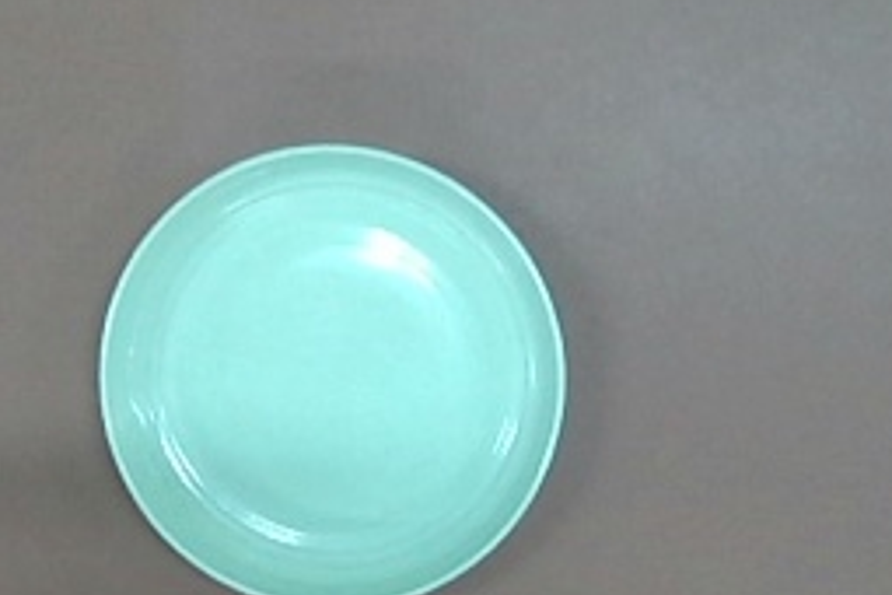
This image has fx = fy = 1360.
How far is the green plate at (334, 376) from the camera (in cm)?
58.0
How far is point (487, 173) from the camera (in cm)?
58.1
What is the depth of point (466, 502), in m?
0.597
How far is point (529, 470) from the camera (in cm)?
58.1
